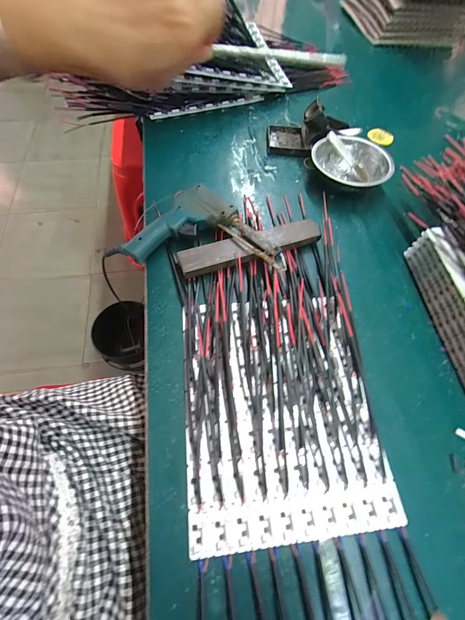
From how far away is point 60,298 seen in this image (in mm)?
1099

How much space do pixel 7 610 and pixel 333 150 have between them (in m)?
0.65

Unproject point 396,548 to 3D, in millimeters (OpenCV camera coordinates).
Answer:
(145, 211, 251)

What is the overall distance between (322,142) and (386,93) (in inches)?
12.36

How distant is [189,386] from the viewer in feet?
1.01

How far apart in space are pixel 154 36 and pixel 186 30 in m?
0.03

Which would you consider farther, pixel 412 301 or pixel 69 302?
pixel 69 302

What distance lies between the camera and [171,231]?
38.1cm

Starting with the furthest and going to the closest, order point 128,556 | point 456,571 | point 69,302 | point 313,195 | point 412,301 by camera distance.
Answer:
1. point 69,302
2. point 313,195
3. point 412,301
4. point 128,556
5. point 456,571

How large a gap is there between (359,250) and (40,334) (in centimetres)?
109.7

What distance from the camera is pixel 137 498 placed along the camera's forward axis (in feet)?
1.06

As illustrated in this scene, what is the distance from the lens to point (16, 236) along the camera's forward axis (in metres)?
1.18

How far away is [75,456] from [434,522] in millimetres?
365

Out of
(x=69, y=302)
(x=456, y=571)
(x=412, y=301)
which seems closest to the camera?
(x=456, y=571)

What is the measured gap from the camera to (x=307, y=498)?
0.869ft

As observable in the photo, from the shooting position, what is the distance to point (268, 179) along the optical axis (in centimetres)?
47.8

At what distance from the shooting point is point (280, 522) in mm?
255

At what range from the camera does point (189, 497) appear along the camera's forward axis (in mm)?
260

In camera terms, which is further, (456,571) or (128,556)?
(128,556)

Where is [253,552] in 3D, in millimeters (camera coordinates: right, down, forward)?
(18, 209, 244)

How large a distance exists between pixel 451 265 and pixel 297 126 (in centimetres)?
37.3

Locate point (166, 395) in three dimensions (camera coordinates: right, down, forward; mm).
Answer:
(-71, 91, 303)
